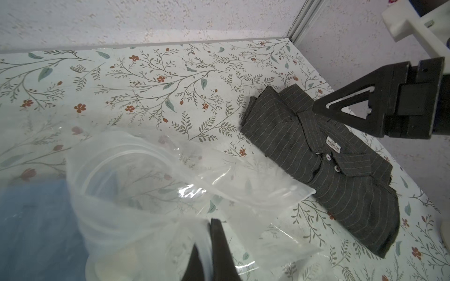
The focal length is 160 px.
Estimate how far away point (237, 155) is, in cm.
27.3
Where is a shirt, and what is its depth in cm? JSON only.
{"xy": [347, 173], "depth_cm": 29.5}
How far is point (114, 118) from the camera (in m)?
0.26
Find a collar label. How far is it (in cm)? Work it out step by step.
Pixel: (331, 143)
Edge pixels: (326, 139), (339, 150)
Size in pixels = √((339 − 326)² + (150 − 139)²) = 17 px
Physical size ≈ 3.5 cm
Depth = focal length × physical size / size in pixels = 160 × 3.5 / 17 = 32.9 cm
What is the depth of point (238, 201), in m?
0.24
